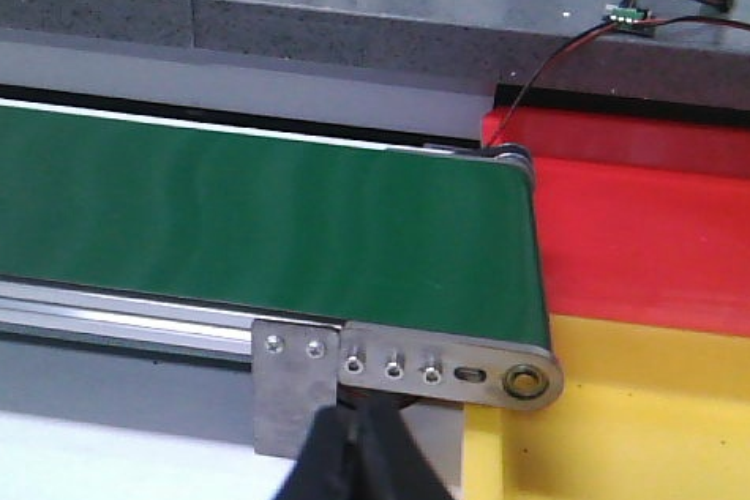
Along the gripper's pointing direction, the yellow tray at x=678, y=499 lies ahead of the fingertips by 0.160 m.
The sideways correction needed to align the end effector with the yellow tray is 0.126 m to the right.
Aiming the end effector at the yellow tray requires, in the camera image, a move down.
